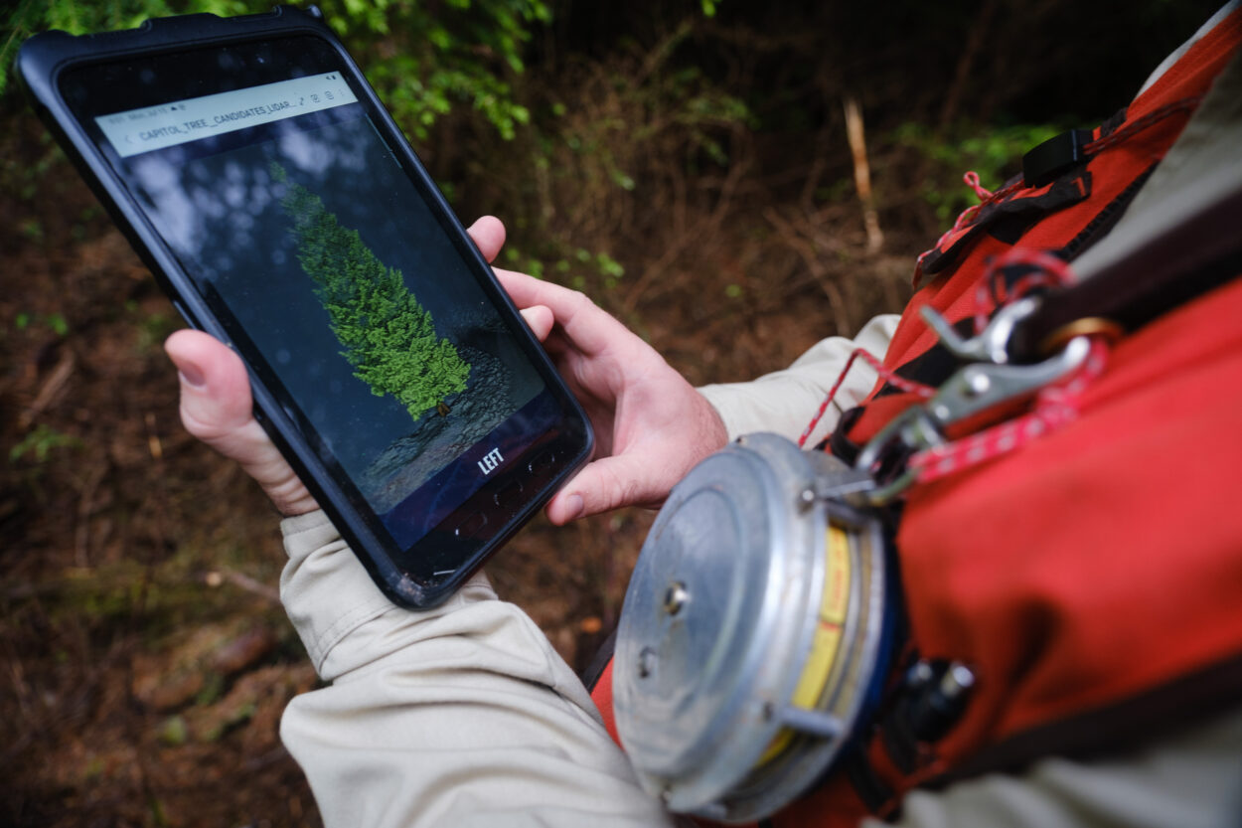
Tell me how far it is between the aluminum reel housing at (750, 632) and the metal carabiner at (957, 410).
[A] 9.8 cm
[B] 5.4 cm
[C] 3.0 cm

A

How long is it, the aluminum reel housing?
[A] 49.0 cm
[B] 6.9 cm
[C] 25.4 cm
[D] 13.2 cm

D

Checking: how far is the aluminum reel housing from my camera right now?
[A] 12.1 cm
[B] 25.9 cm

B

